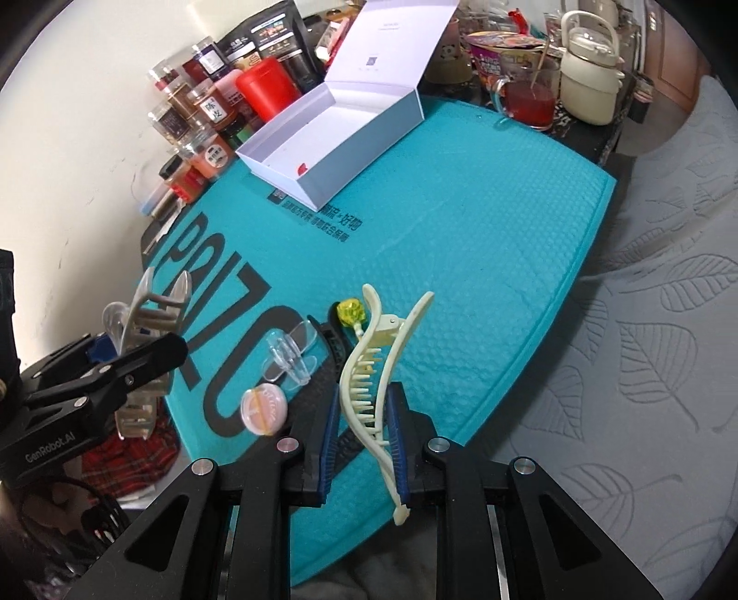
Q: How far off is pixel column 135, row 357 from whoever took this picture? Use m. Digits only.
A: 0.106
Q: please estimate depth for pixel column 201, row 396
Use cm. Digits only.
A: 30.0
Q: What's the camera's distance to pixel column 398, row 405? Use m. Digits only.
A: 0.099
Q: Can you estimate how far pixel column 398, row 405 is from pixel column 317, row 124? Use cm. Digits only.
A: 52.1
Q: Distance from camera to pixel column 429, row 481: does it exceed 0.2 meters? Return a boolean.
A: False
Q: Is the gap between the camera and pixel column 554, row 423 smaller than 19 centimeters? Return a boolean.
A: False
